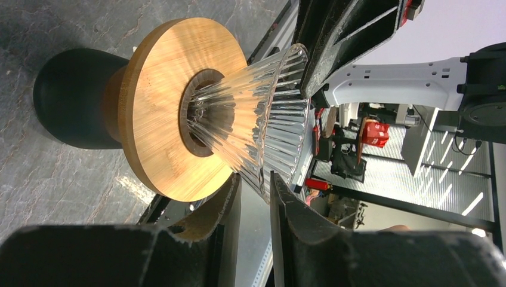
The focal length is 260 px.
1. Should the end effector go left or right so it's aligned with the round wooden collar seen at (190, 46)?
With respect to the fingers, the round wooden collar seen at (190, 46) is located on the left.
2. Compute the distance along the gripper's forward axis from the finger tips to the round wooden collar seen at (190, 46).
Moving straight along its axis, the tool tip reaches the level of the round wooden collar seen at (190, 46) after 5.7 centimeters.
